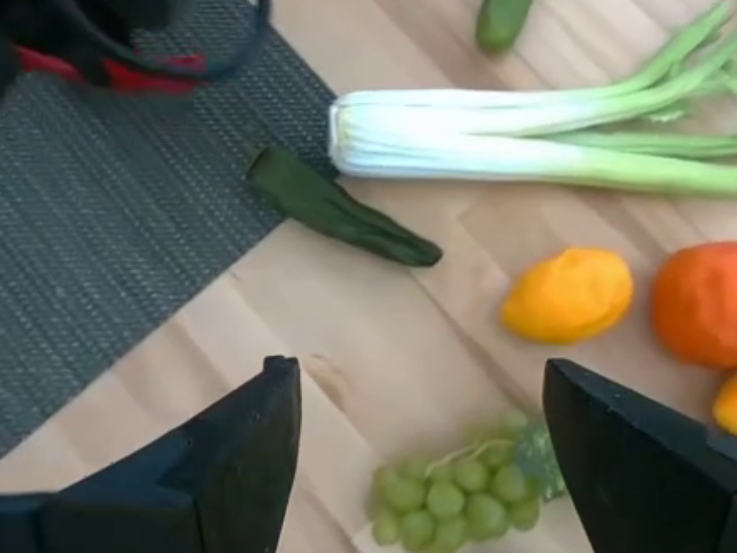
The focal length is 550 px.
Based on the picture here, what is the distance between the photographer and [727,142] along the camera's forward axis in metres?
0.365

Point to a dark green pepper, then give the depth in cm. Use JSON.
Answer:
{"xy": [333, 206], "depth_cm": 34.1}

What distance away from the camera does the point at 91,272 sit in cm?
35.5

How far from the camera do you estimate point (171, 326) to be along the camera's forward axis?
0.351 meters

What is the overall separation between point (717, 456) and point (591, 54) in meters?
0.387

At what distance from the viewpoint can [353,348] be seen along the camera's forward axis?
0.350 meters

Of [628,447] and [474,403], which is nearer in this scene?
[628,447]

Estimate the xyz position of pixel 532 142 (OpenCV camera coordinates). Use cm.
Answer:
(10.4, -8.5, 34.6)

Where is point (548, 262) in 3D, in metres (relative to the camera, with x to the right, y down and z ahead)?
(0.107, -0.008, 0.321)

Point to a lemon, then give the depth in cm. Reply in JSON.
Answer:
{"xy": [569, 295], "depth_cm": 31.1}

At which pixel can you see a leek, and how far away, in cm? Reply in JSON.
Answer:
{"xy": [552, 139], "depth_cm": 35.5}

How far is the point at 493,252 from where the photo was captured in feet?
1.187

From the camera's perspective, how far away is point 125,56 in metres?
0.311

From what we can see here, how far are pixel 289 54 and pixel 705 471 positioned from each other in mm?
379

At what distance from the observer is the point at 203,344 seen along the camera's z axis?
1.144 ft

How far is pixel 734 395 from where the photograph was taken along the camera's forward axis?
0.313 meters

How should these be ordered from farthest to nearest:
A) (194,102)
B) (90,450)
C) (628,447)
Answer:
(194,102), (90,450), (628,447)

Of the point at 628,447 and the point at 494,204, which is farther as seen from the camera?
the point at 494,204

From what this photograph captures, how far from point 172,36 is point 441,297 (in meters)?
0.259

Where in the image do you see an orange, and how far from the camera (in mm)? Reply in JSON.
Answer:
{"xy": [720, 302], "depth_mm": 300}

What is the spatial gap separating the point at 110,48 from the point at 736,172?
15.19 inches
